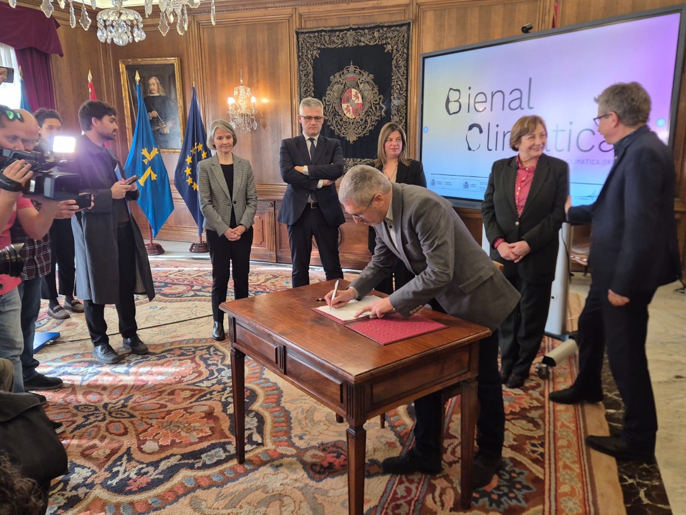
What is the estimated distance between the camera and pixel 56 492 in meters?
2.00

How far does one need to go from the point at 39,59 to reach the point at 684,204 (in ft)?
23.7

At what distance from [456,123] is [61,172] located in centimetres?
362

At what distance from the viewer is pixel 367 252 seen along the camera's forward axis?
580 cm

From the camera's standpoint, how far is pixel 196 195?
6195 millimetres

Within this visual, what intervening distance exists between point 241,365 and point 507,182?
6.01 ft

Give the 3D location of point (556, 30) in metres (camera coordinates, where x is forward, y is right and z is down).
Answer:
(3.94, 1.73, -1.84)

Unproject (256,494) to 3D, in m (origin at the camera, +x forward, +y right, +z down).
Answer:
(1.97, -0.35, 0.96)

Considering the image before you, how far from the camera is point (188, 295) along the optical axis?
186 inches

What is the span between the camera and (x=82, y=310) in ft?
14.4

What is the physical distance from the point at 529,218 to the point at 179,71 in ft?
17.8

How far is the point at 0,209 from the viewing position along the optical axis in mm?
1865

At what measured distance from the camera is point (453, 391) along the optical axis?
191 centimetres

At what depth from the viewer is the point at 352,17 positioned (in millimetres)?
5594

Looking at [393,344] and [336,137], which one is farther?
[336,137]

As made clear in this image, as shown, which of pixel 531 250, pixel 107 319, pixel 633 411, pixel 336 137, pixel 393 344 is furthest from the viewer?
pixel 336 137

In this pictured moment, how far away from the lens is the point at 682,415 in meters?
2.59

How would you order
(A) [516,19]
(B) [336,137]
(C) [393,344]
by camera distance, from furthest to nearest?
(B) [336,137]
(A) [516,19]
(C) [393,344]

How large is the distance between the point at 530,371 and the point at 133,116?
249 inches

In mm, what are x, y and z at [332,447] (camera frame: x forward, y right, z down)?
(2295, -52, 894)

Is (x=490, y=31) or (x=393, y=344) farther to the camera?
(x=490, y=31)

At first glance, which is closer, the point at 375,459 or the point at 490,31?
the point at 375,459

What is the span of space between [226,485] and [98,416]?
99 cm
